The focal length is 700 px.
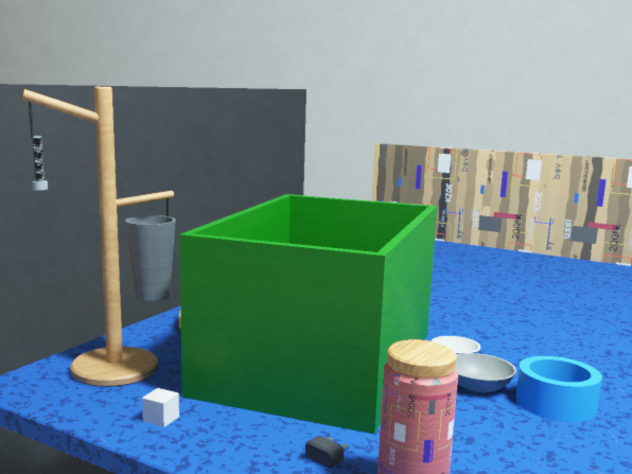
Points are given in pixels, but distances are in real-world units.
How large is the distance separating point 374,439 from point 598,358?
0.469 m

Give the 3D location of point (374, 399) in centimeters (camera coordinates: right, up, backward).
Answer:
(6.9, -19.2, -81.9)

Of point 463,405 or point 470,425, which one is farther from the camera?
point 463,405

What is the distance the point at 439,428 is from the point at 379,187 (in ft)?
4.512

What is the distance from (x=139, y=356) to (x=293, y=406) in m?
0.274

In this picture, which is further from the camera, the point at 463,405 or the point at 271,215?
the point at 271,215

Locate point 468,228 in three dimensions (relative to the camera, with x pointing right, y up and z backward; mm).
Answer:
(408, 22, -1893)

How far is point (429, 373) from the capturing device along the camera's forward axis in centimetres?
65.2

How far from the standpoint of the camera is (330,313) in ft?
2.676

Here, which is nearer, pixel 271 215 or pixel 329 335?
pixel 329 335

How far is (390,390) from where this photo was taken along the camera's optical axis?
0.670 m

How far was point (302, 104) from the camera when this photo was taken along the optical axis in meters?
2.074

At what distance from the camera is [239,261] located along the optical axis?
0.840 meters

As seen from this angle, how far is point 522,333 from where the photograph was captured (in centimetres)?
120.4

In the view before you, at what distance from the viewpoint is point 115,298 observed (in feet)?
3.126

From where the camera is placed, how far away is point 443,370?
2.153 feet

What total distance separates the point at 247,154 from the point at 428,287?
85.9cm
